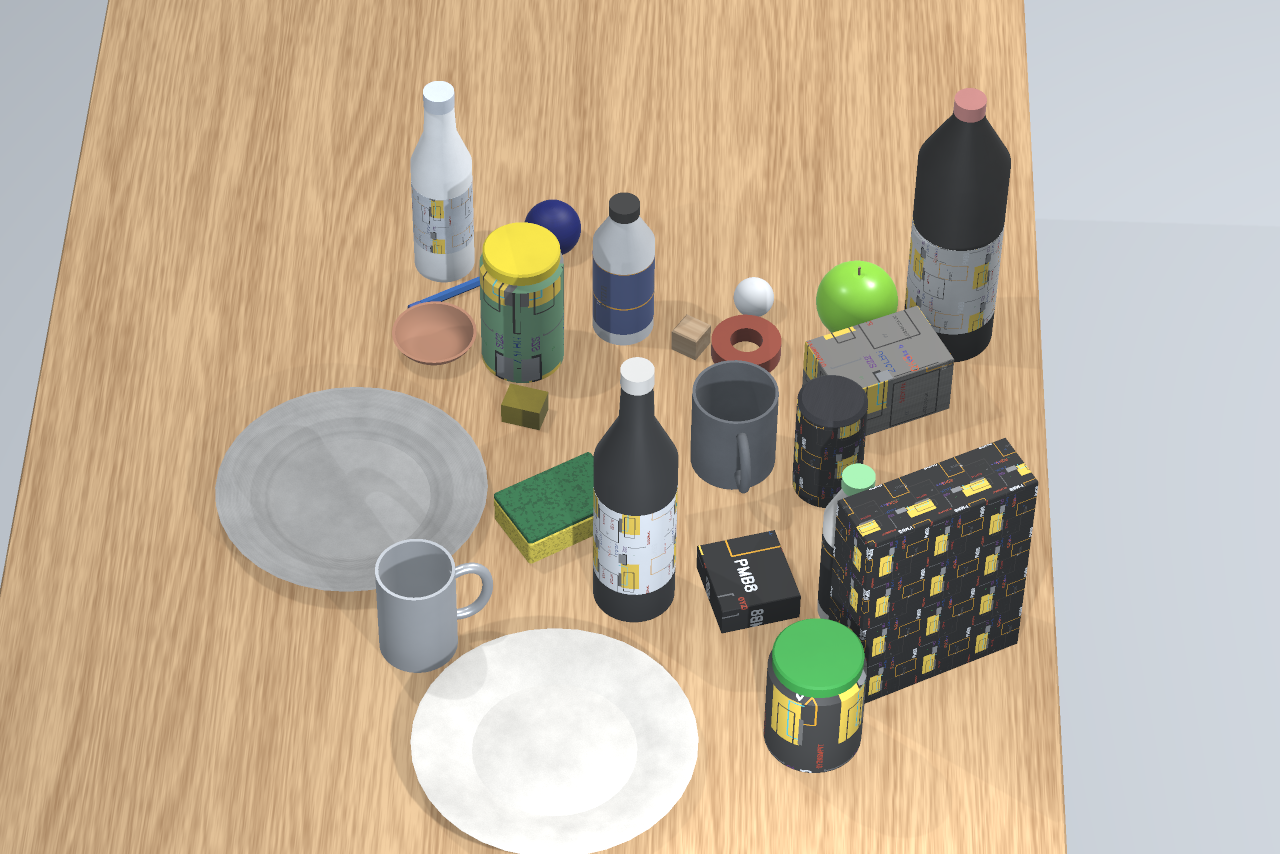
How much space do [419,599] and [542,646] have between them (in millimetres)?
142

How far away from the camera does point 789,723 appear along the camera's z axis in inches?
136.12

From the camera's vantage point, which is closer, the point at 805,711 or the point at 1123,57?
the point at 805,711

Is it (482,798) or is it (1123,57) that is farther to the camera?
(1123,57)

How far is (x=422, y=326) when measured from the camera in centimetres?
386.2

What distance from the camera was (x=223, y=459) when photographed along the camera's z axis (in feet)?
12.219

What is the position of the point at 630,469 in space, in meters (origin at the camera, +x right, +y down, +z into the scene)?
(-0.008, 0.038, 3.475)

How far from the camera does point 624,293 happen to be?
3.802 meters

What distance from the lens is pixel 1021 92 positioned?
4106 mm

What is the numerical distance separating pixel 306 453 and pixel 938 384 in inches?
23.96

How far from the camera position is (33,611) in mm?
3621

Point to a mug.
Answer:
[734, 425]

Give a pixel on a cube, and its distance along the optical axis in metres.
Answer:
(691,337), 3.826 metres

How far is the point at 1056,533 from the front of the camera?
14.769 feet

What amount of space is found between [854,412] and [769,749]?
13.21 inches

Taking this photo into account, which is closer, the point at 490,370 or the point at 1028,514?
the point at 1028,514

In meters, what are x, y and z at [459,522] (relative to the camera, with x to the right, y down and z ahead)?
(-0.169, 0.089, 3.680)

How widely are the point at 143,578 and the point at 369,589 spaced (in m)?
0.214

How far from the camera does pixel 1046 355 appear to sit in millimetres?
4689
